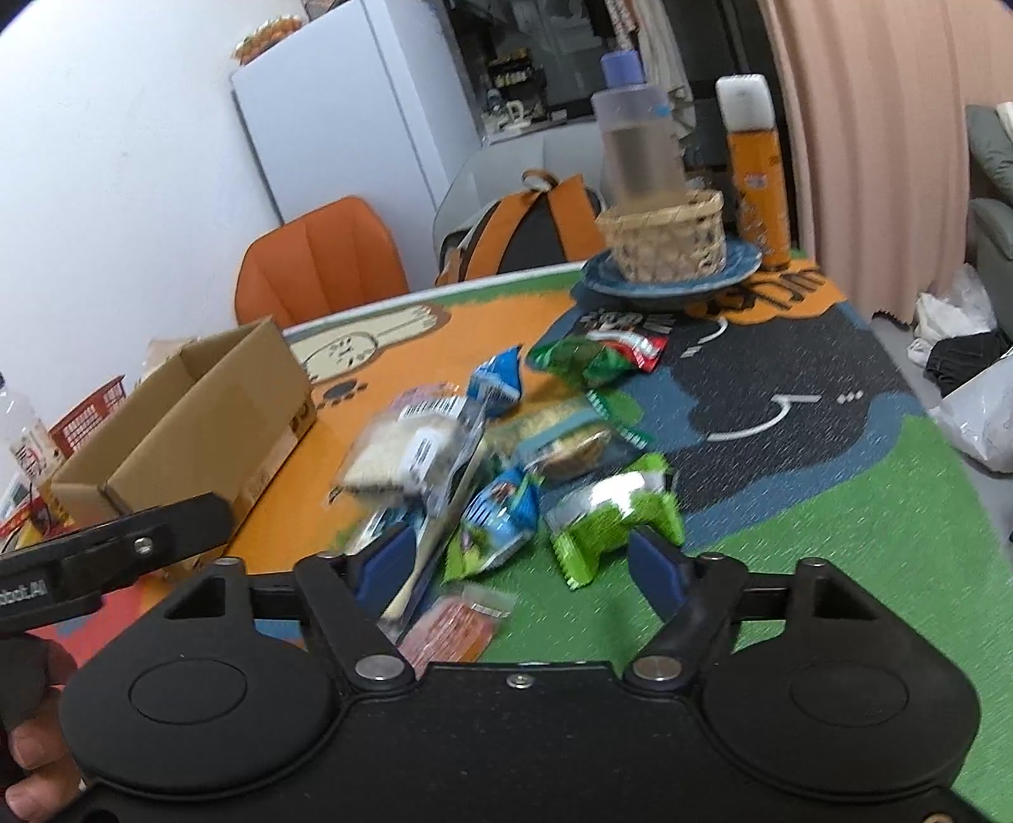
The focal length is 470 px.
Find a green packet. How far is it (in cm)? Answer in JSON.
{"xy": [592, 521], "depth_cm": 19.2}
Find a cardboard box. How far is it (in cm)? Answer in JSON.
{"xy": [220, 415], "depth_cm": 28.1}
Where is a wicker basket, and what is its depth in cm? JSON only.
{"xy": [673, 244], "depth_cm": 34.2}
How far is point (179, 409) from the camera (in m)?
0.250
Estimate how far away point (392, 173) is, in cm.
108.4
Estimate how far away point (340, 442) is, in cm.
35.4
